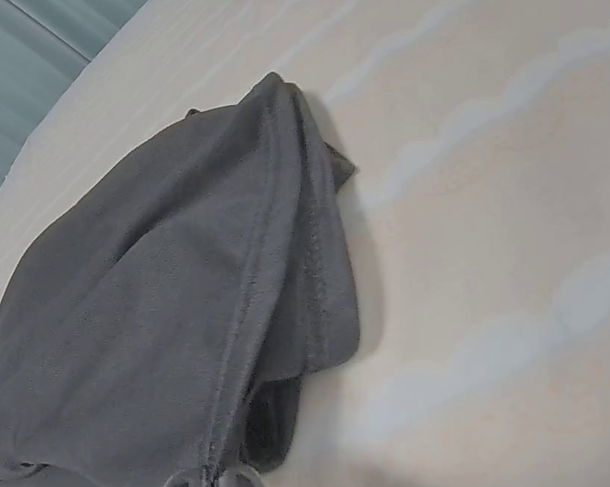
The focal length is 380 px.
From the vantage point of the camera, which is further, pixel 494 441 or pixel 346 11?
pixel 346 11

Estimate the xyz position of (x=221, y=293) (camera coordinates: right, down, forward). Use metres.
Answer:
(-0.030, 0.018, 0.138)

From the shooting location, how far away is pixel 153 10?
83.8cm

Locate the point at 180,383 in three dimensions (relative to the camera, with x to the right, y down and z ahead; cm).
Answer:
(-4.2, 4.9, 12.4)

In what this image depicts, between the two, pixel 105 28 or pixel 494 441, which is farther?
pixel 105 28

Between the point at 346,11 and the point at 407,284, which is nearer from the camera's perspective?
the point at 407,284

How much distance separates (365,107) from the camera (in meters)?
0.177

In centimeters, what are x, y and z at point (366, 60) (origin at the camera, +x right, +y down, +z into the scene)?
(3.5, -9.4, 19.6)

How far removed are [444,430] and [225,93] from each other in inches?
10.20

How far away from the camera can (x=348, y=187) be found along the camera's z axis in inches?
6.12

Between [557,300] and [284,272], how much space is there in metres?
0.079

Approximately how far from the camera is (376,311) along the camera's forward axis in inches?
4.81

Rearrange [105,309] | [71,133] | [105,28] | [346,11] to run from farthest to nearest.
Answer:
[105,28]
[71,133]
[346,11]
[105,309]

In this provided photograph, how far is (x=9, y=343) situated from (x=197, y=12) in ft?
1.603

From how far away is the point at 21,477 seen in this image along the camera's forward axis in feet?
0.527

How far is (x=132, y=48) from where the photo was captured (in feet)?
2.276

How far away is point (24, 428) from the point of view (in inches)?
6.26

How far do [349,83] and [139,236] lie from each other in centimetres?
13.5

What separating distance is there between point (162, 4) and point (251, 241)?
0.917m

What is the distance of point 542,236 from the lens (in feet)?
0.344

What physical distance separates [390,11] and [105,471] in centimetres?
26.9

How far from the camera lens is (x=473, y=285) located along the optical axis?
0.110 meters

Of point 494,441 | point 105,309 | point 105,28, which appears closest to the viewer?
point 494,441
